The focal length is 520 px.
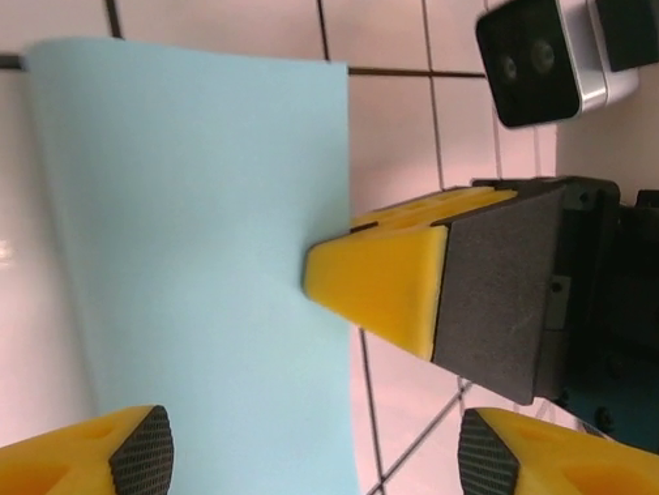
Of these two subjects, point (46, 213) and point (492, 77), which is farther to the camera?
point (492, 77)

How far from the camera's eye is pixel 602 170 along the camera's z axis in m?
0.17

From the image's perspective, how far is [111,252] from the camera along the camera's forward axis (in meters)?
0.13

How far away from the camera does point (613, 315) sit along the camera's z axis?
14.3 centimetres

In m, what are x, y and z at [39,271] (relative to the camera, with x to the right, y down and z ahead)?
(-0.073, 0.006, 0.127)

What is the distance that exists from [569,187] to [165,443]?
0.12 m

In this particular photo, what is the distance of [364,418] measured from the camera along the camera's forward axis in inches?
9.78

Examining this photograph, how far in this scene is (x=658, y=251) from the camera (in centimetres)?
14.2

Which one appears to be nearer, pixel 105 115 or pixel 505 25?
pixel 105 115

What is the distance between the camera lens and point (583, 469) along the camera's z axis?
0.233 ft

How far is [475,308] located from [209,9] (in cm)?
12.7

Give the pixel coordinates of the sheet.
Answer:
(195, 265)

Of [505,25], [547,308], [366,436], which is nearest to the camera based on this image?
[547,308]

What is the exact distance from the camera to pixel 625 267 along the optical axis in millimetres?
150

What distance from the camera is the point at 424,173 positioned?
0.29m

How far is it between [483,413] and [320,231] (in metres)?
0.09

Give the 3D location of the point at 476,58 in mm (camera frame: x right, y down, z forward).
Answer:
(101, -129, 355)

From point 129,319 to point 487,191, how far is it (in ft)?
0.38
